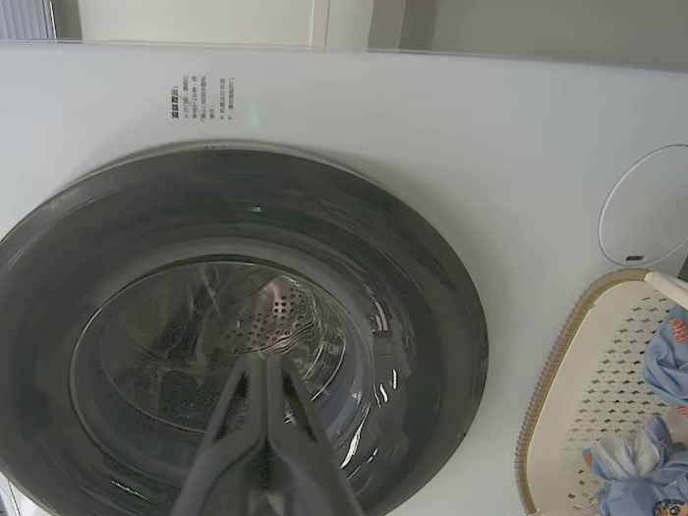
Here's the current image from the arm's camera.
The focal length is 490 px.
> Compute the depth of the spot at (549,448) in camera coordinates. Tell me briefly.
Roughly 53.4 cm from the viewpoint.
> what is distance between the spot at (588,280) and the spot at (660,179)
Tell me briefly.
~9.9 cm
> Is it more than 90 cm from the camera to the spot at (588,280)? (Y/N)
N
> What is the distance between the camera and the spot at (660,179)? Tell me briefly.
Roughly 45.3 cm.
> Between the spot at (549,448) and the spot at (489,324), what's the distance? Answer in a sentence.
It's about 16.4 cm.
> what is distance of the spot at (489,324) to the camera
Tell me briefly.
Roughly 48.0 cm from the viewpoint.
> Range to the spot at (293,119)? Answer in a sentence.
The spot at (293,119) sits about 35.8 cm away.
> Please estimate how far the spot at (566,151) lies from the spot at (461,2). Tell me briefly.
Close to 64.0 cm.
